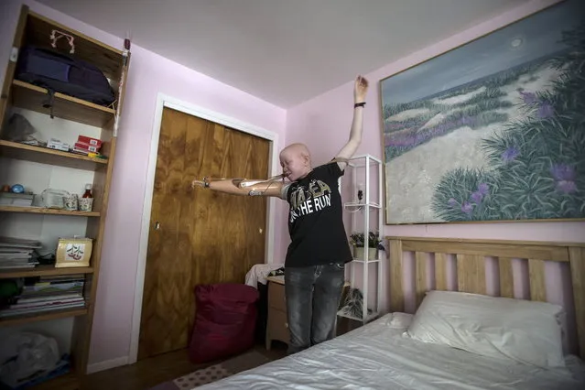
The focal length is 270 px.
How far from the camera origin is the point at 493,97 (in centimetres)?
167

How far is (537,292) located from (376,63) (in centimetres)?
194

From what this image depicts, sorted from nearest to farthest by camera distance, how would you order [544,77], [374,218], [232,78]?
[544,77] < [374,218] < [232,78]

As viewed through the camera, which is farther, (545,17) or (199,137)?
(199,137)

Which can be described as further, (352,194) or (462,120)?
(352,194)

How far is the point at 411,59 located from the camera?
6.99ft

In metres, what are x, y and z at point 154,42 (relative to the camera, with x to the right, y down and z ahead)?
(-1.10, -1.21, 2.11)

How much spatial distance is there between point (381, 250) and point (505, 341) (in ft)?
3.15

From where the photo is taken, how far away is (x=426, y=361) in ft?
3.67

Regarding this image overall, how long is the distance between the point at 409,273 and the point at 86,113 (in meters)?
2.47

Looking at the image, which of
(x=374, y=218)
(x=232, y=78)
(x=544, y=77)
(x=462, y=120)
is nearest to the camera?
(x=544, y=77)

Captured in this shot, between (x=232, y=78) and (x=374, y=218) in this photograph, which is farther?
(x=232, y=78)

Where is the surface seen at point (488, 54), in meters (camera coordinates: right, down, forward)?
(1.27, -0.91, 1.72)

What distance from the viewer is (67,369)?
159 cm

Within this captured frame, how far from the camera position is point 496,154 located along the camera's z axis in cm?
162

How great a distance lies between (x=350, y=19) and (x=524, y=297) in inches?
78.5

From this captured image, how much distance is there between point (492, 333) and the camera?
1.20 metres

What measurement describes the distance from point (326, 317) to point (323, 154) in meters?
1.67

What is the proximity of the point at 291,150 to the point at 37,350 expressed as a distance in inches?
72.0

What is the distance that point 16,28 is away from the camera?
1564 millimetres

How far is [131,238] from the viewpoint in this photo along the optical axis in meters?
2.02

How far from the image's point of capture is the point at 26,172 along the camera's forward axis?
1.68 m

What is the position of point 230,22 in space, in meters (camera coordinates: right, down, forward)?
(-0.43, -1.21, 1.85)
